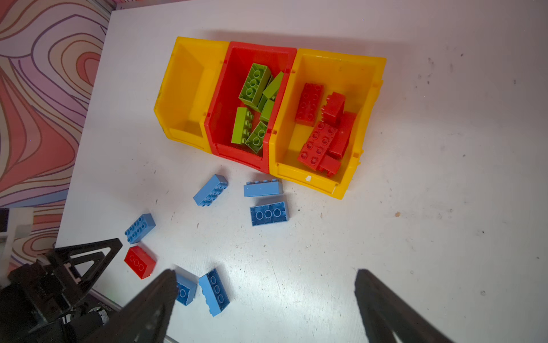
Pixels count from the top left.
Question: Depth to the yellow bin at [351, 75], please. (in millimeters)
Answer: About 281 mm.

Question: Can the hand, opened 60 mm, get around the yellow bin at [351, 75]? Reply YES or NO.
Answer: NO.

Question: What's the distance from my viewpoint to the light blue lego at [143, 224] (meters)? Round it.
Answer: About 0.41 m.

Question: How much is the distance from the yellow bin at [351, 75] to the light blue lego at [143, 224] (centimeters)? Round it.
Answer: About 47 cm.

